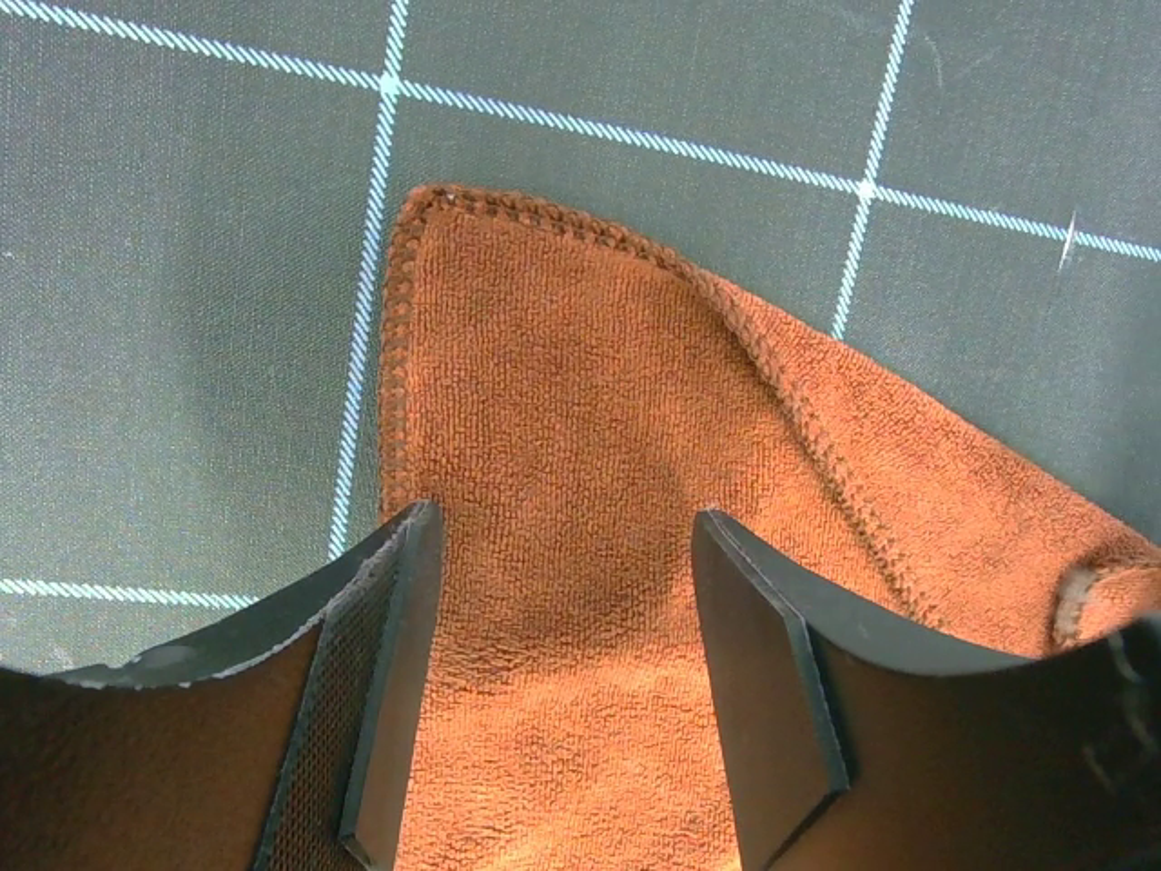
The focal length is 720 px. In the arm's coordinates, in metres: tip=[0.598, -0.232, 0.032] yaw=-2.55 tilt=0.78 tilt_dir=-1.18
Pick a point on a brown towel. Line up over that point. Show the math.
Brown towel: at (586, 391)
Where the gripper would land: (559, 518)
Offset right in the image: about 0.006 m
Offset up in the image: about 0.029 m
Image right, in the arm's axes = (cos(yaw), sin(yaw)) = (cos(-2.55), sin(-2.55)) = (-0.830, -0.558)
Image up, in the arm's axes = (-sin(yaw), cos(yaw)) = (0.558, -0.830)
Move = offset right * image right + offset up * image up = 0.006 * (-0.830, -0.558) + 0.029 * (0.558, -0.830) = (0.011, -0.027) m
Target = tip + move = (0.598, -0.232) + (0.011, -0.027) = (0.609, -0.259) m
Length of the move = sqrt(0.011^2 + (-0.027)^2) = 0.029 m
Lined up to begin with (within 0.02 m)? 0.029 >= 0.02, so no
